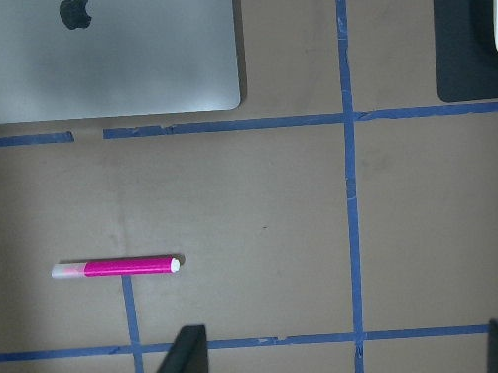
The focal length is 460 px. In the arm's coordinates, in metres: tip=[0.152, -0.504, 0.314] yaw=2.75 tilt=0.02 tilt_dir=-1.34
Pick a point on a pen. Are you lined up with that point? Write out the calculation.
Pen: at (115, 267)
Going straight down, the gripper lands at: (326, 192)
Error right in the image ≈ -0.224 m
Error up in the image ≈ -0.074 m
Image right, in the arm's axes = (cos(yaw), sin(yaw)) = (cos(2.75), sin(2.75)) = (-0.924, 0.382)
Image up, in the arm's axes = (-sin(yaw), cos(yaw)) = (-0.382, -0.924)
Move = error right × image right + error up × image up = -0.224 × (-0.924, 0.382) + (-0.074) × (-0.382, -0.924) = (0.235, -0.017) m
Goal = tip + move = (0.152, -0.504) + (0.235, -0.017) = (0.387, -0.521) m
Distance to move = √(0.235² + (-0.017)²) = 0.236 m
Lined up (within 0.02 m)? 0.236 ≥ 0.02, so no
